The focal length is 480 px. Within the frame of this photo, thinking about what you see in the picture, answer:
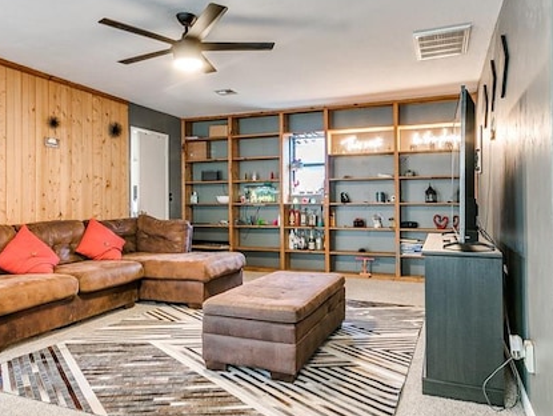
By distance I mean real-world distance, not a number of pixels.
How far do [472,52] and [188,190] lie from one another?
4663 millimetres

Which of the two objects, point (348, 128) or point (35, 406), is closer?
point (35, 406)

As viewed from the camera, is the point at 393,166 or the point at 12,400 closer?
the point at 12,400

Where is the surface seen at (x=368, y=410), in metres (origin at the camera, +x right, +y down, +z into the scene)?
(0.45, 1.01, 2.54)

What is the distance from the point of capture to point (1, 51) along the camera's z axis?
4103 mm

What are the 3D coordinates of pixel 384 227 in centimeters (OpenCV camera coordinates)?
(145, 26, 687)

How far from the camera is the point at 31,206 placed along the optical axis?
15.6ft

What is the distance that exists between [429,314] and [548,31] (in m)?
1.48

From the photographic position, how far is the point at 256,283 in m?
3.68

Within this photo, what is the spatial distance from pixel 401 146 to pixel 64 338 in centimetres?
497

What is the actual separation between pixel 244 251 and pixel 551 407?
19.0ft

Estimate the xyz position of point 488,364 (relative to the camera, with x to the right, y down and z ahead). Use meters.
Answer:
(1.06, 0.79, 2.64)

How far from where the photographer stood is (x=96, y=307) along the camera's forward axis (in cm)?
417

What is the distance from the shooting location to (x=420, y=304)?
5026 mm

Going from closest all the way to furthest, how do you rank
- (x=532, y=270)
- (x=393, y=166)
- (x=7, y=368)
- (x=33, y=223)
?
(x=532, y=270)
(x=7, y=368)
(x=33, y=223)
(x=393, y=166)

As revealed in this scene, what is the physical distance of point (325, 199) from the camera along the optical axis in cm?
695

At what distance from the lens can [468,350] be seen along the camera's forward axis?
266 centimetres

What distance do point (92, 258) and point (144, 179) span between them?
82.3 inches

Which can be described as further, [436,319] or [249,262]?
[249,262]

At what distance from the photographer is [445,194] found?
6.68 m

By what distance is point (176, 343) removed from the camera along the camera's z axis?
3571 mm

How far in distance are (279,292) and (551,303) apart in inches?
66.4

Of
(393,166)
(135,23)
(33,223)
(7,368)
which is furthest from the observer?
(393,166)
